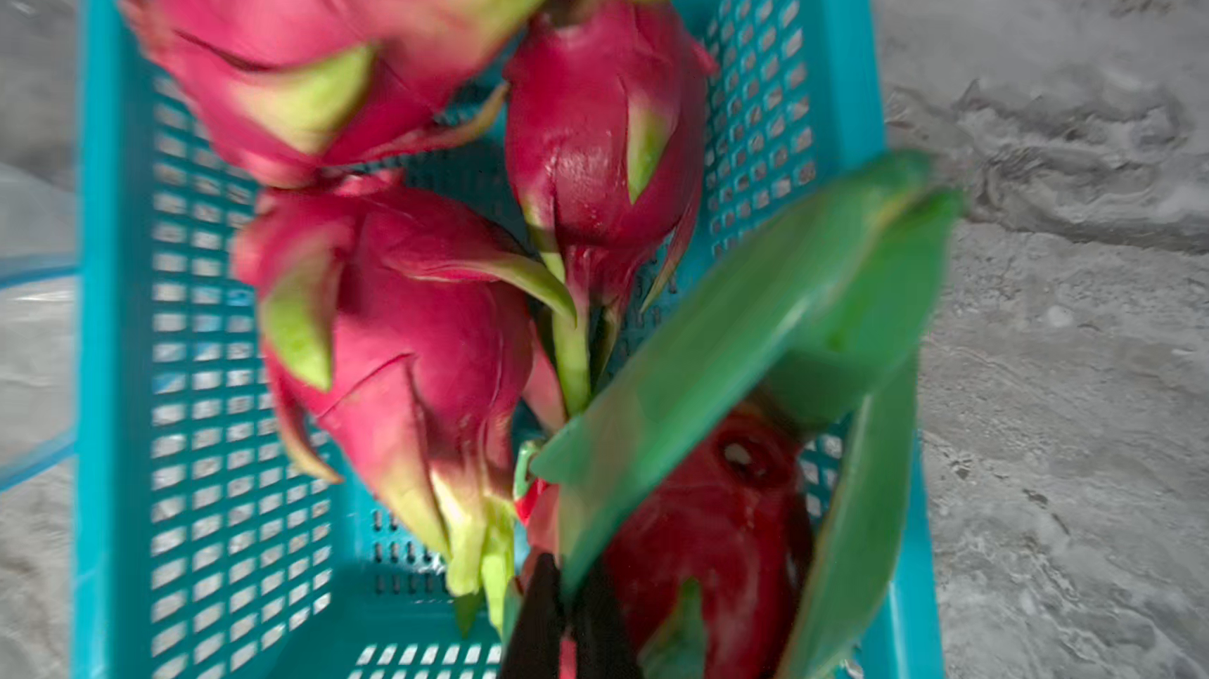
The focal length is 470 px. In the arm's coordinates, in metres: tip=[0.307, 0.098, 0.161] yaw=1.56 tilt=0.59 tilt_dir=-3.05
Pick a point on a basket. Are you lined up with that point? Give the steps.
Basket: pixel (114, 339)
Spot straight below the gripper: (575, 583)
Gap right in the image ≈ -0.160 m
Gap up in the image ≈ 0.049 m
Image right, in the arm's axes = (cos(yaw), sin(yaw)) = (cos(1.56), sin(1.56)) = (0.011, 1.000)
Image up, in the arm's axes = (-sin(yaw), cos(yaw)) = (-1.000, 0.011)
Move = gap right * image right + gap up * image up = -0.160 * (0.011, 1.000) + 0.049 * (-1.000, 0.011) = (-0.051, -0.159) m
New position = tip + move = (0.307, 0.098) + (-0.051, -0.159) = (0.256, -0.061) m
Length of the move = sqrt((-0.051)^2 + (-0.159)^2) = 0.167 m
Lined up (within 0.02 m)? 0.167 >= 0.02, so no
